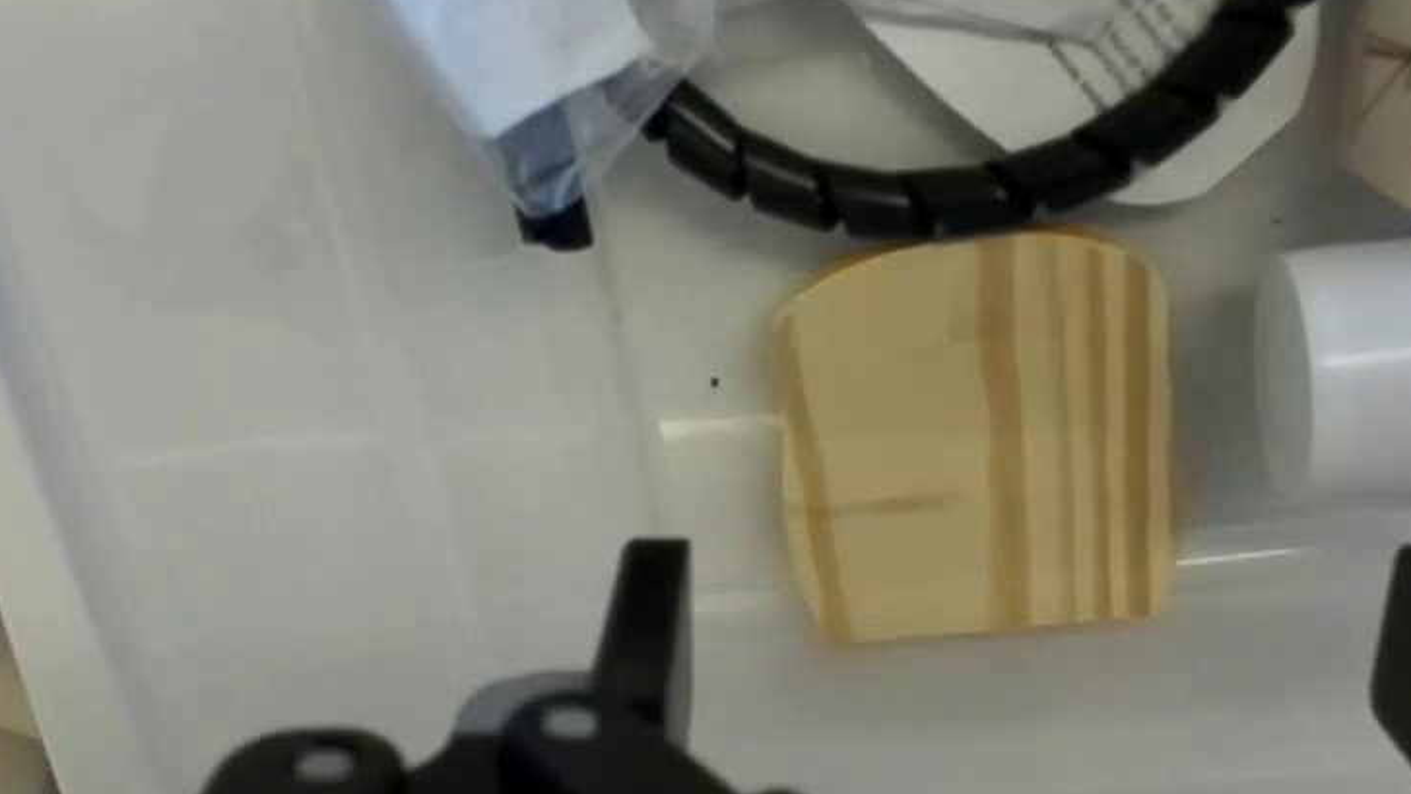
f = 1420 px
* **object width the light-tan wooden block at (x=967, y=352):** 7cm.
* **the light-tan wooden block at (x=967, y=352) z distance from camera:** 23cm.
